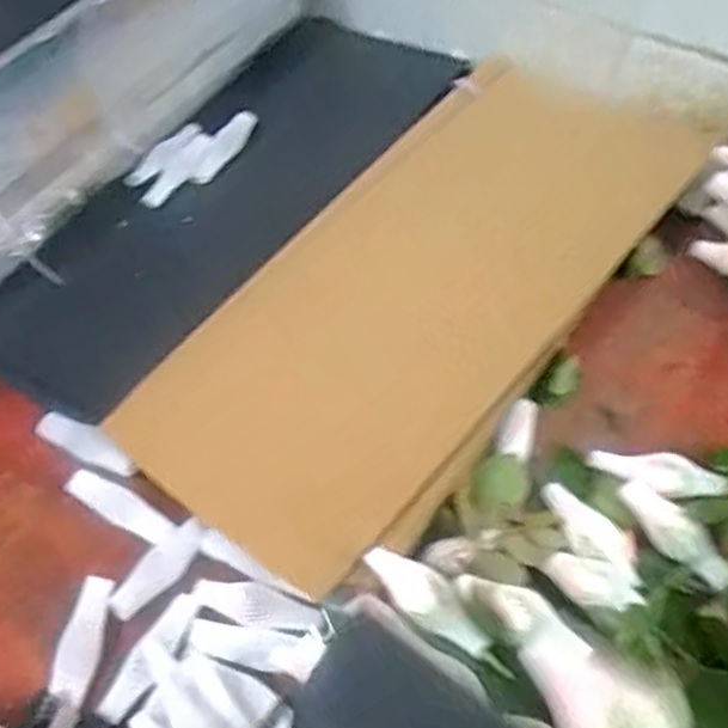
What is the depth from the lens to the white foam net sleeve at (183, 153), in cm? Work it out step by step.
Edge pixels: (140, 198), (257, 117)
True size across the view: about 13.4 cm
Size in pixels = sqrt((257 - 140)^2 + (198 - 117)^2) = 142 px
Focal length: about 840 px
Depth = focal length * true size / size in pixels = 840 * 13.4 / 142 = 79.3 cm
